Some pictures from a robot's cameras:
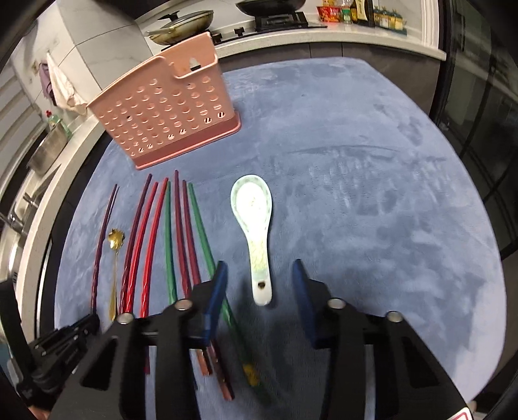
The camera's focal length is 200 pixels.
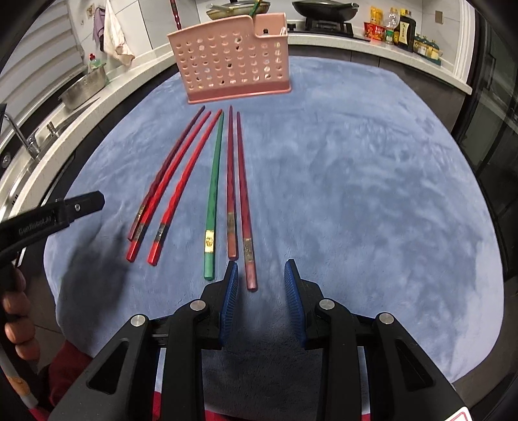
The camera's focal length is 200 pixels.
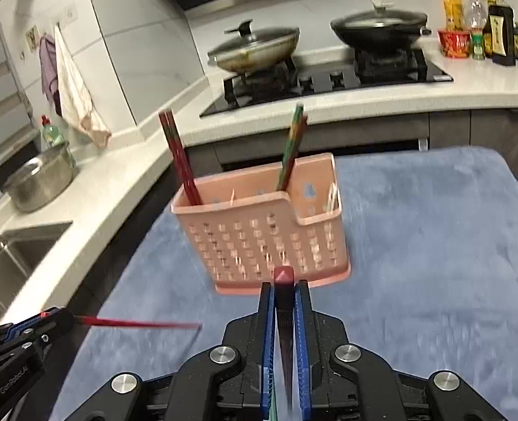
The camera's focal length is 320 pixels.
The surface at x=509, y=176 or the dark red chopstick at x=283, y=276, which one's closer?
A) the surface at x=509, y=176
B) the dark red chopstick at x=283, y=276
B
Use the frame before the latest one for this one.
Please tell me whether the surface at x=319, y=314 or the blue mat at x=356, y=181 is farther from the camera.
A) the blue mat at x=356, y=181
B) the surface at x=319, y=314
A
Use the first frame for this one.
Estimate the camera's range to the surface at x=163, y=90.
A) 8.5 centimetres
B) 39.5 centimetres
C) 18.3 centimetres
C
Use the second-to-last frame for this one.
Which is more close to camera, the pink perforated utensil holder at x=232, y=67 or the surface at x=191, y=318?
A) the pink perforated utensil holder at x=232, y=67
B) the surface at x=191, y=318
B
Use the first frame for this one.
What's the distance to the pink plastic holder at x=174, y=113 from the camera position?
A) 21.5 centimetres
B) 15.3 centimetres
A
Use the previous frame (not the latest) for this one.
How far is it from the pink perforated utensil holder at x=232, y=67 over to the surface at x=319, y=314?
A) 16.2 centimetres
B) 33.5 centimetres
B
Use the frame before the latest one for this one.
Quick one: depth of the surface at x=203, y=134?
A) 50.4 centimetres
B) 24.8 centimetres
B
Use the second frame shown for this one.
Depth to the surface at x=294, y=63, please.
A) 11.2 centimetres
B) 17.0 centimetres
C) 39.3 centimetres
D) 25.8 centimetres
C
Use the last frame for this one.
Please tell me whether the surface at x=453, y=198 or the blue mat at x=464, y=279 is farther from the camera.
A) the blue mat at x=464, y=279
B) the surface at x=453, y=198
B
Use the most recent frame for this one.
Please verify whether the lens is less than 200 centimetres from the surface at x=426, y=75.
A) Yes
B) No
A
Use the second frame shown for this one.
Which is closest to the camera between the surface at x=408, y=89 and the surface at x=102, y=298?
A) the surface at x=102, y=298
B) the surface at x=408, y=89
A
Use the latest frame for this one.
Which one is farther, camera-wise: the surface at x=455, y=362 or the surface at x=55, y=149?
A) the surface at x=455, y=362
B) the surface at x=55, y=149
B
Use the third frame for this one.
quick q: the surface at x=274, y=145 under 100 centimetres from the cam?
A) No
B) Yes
B
